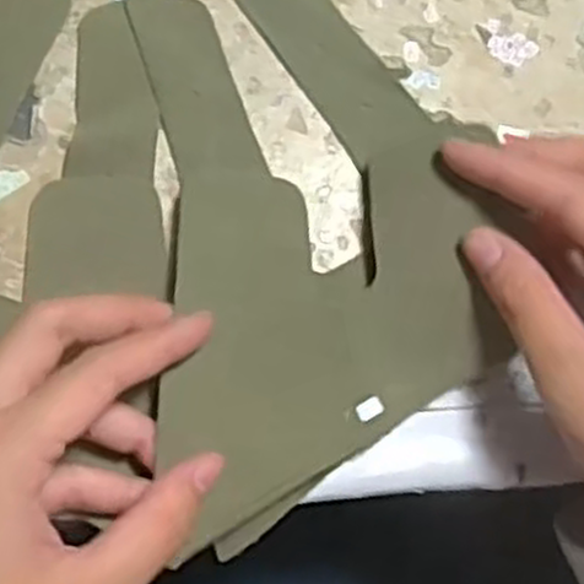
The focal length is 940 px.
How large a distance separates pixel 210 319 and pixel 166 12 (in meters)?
0.116

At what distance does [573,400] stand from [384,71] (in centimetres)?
13.1

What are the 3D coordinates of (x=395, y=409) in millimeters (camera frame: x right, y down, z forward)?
(33, 36, 312)

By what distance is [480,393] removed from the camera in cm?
32.8

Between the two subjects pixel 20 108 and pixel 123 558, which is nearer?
pixel 123 558

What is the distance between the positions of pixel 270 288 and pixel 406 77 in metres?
0.094

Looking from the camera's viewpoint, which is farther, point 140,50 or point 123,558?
point 140,50

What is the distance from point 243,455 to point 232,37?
5.78 inches

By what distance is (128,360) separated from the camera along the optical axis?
0.269m

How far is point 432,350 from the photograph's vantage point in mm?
314

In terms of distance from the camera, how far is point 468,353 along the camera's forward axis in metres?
0.313

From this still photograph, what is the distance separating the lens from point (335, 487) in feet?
1.063

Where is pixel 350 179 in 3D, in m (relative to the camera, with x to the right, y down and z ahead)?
(0.020, -0.040, 0.331)

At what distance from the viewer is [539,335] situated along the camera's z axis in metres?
0.278

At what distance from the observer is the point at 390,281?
12.51 inches

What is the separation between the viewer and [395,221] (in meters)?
0.317

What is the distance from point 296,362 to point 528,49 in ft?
0.474

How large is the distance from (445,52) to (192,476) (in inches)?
6.93

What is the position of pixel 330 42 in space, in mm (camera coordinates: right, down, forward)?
(14, -90, 335)

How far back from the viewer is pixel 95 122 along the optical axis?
32.1cm
